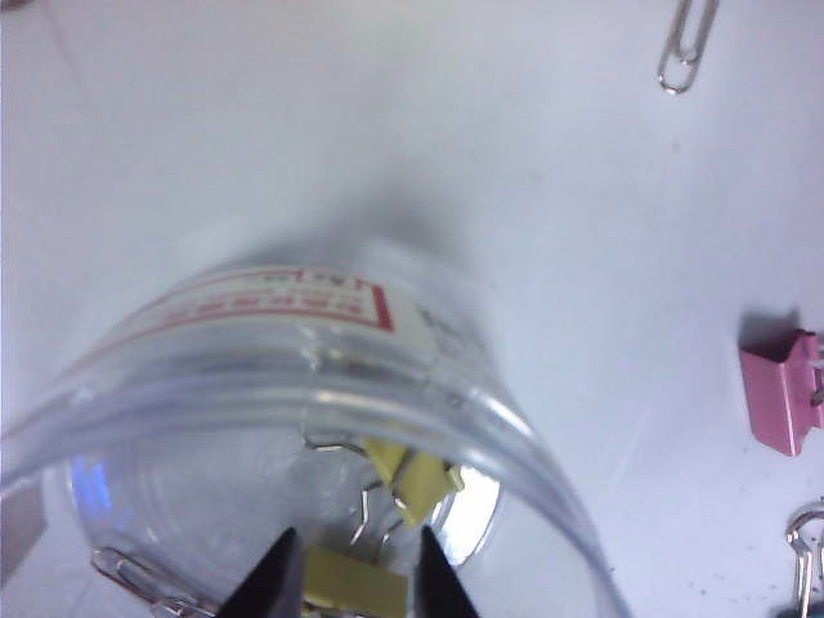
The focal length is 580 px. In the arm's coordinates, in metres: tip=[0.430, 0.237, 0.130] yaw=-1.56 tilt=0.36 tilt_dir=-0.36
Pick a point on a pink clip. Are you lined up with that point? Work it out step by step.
Pink clip: at (782, 372)
Spot straight below the gripper: (360, 451)
Error right in the image ≈ 0.094 m
Error up in the image ≈ 0.015 m
Image right, in the arm's axes = (cos(yaw), sin(yaw)) = (cos(-1.56), sin(-1.56)) = (0.011, -1.000)
Image up, in the arm's axes = (-sin(yaw), cos(yaw)) = (1.000, 0.011)
Move = error right · image right + error up · image up = 0.094 · (0.011, -1.000) + 0.015 · (1.000, 0.011) = (0.016, -0.094) m
New position = tip + move = (0.430, 0.237) + (0.016, -0.094) = (0.446, 0.143) m
Distance to move = √(0.016² + (-0.094)²) = 0.095 m
Lined up (within 0.02 m)? 0.095 ≥ 0.02, so no
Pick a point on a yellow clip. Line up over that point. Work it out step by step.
Yellow clip: at (341, 585)
Spot straight below the gripper: (360, 451)
Error right in the image ≈ -0.004 m
Error up in the image ≈ -0.034 m
Image right, in the arm's axes = (cos(yaw), sin(yaw)) = (cos(-1.56), sin(-1.56)) = (0.011, -1.000)
Image up, in the arm's axes = (-sin(yaw), cos(yaw)) = (1.000, 0.011)
Move = error right · image right + error up · image up = -0.004 · (0.011, -1.000) + (-0.034) · (1.000, 0.011) = (-0.034, 0.004) m
New position = tip + move = (0.430, 0.237) + (-0.034, 0.004) = (0.396, 0.241) m
Distance to move = √((-0.034)² + 0.004²) = 0.034 m
Lined up before the move (within 0.02 m)? 0.034 ≥ 0.02, so no
